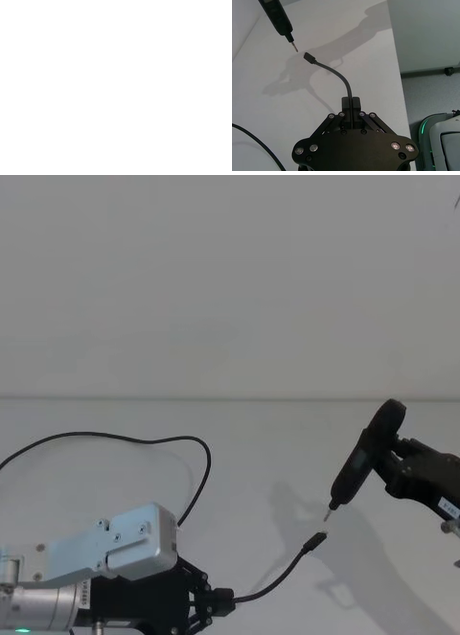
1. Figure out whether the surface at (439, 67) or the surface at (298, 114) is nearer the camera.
In this photo, of the surface at (298, 114) and the surface at (439, 67), the one closer to the camera is the surface at (298, 114).
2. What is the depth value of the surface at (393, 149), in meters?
The depth of the surface at (393, 149) is 0.095m.
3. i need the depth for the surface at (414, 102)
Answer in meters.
The surface at (414, 102) sits 1.228m from the camera.
